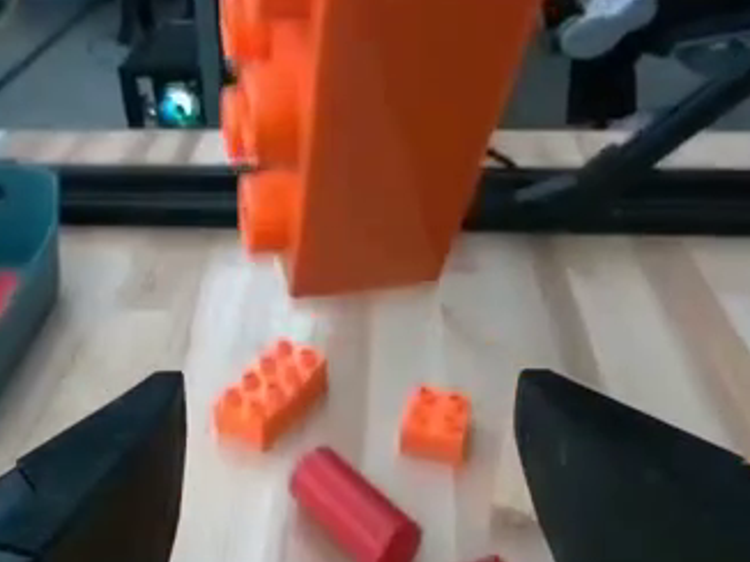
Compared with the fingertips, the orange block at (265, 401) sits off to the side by 1.9 centimetres left.
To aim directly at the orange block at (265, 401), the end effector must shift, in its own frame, down.
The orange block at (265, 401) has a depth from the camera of 39.2 centimetres.
